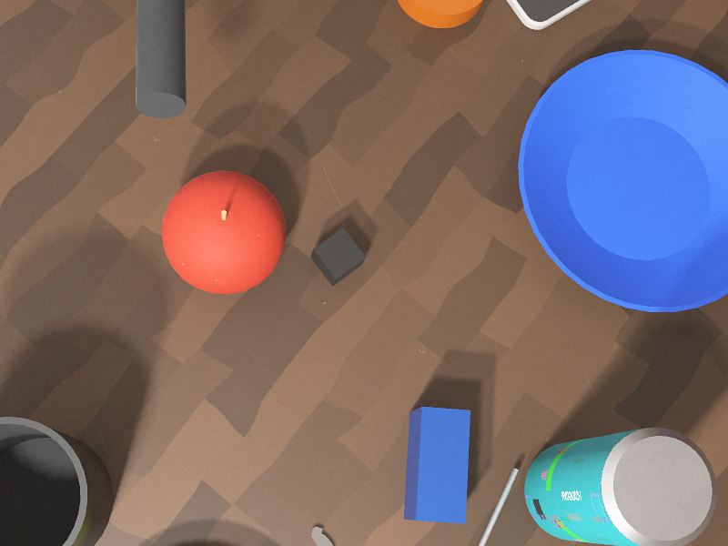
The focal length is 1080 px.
**How far back from the lens is the spot at x=293, y=540? Give it in cm.**
57.8 cm

**How much further from the camera does the cube located at x=338, y=257 appear to be than the can located at x=623, y=489? Give it in cm.**
12.2 cm

**Nearer to camera: the plate located at x=632, y=179, or the block located at x=437, y=465?**
the block

**What's the distance from my viewpoint to the spot at x=677, y=308? Give it in cm.**
60.7 cm

**Find the depth of the spot at x=527, y=158. Give it in cm.**
61.6 cm

**From the camera, how far is the spot at x=372, y=458? Give it in cm.**
59.2 cm

**What's the z-distance of the spot at x=436, y=384 from the camera? Give it in cm.**
60.5 cm

**How far into the scene is the spot at x=596, y=263, counting from the camera? Give it in cm.**
62.0 cm

